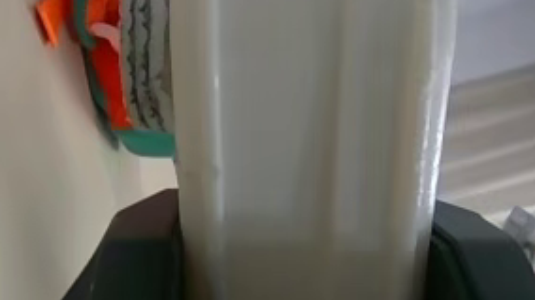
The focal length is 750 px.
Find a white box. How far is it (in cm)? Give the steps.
Pixel: (313, 217)
Endpoints: (185, 241), (428, 241)
Size in pixels = 428 - 185 = 243 px
Actual size ≈ 2.5 cm
Depth = focal length × actual size / size in pixels = 750 × 2.5 / 243 = 7.7 cm
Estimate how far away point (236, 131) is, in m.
0.075
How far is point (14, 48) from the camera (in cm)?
26.8
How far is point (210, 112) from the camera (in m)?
0.075
